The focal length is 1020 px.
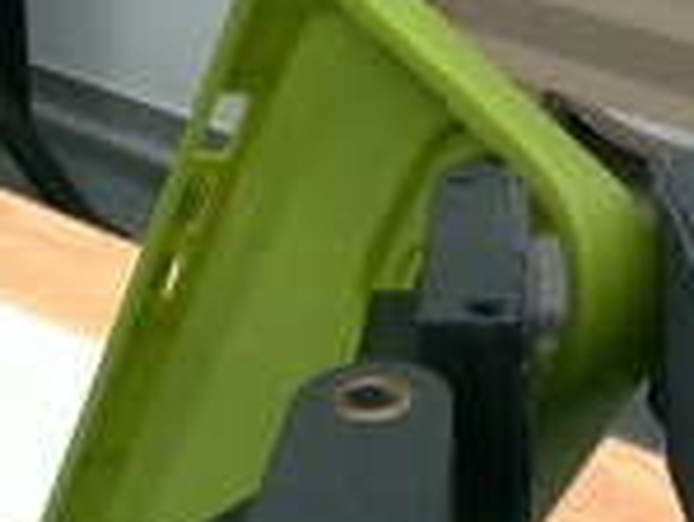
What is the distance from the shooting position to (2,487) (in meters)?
0.435

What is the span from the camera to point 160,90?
1878 millimetres

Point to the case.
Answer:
(286,295)

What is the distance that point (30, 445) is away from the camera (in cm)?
45.4

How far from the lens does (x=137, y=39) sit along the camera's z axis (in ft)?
6.030

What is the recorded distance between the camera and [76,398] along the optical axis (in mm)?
477

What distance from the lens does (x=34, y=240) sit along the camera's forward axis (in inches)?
24.05
